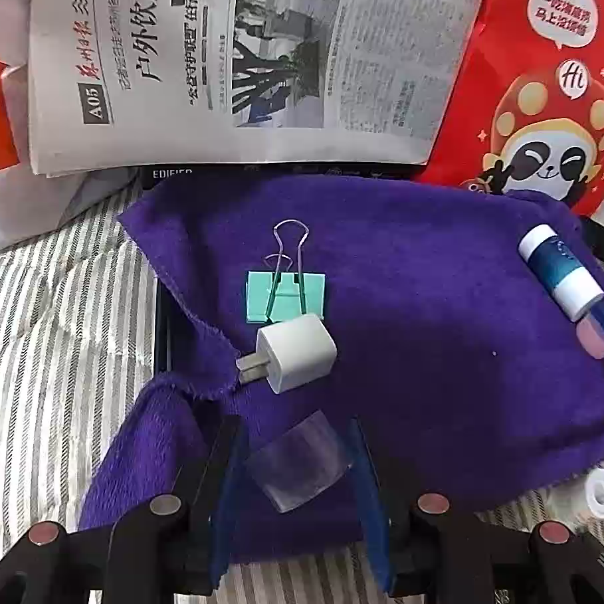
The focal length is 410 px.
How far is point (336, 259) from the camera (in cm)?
25.5
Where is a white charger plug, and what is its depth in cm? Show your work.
Pixel: (294, 357)
Edges: (240, 371), (333, 340)
Span in the image = sqrt((333 - 240)**2 + (371 - 340)**2) = 98 px
Actual span ~ 4.4 cm
Depth = focal length * actual span / span in the image = 410 * 4.4 / 98 = 18.4 cm
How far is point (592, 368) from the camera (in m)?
0.24
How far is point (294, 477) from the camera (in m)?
0.12
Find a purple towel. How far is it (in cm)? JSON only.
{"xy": [436, 393], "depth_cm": 20.8}
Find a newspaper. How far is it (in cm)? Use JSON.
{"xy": [251, 15], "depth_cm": 17.7}
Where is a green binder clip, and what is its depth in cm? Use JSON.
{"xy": [285, 294], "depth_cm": 21.4}
